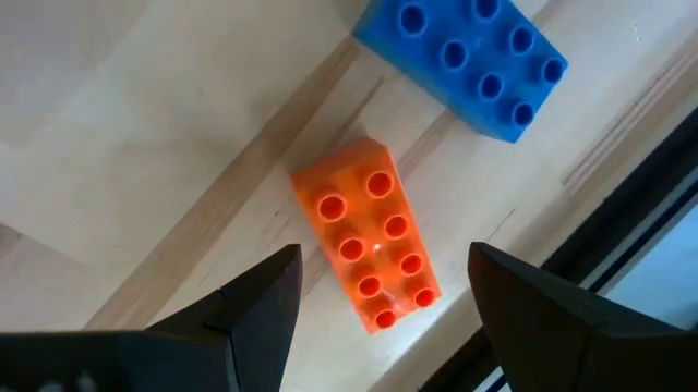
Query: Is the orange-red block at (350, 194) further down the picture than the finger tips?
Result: No.
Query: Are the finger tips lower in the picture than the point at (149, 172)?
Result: Yes.
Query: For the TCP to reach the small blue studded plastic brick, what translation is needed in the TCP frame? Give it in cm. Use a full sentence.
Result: The displacement from the fingertips to the small blue studded plastic brick in the end-effector frame is 2.4 cm to the right, 6.0 cm up and 2.1 cm forward.
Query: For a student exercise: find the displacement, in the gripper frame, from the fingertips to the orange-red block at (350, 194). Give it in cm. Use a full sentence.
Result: The displacement from the fingertips to the orange-red block in the end-effector frame is 1.2 cm to the left, 1.6 cm up and 1.1 cm forward.
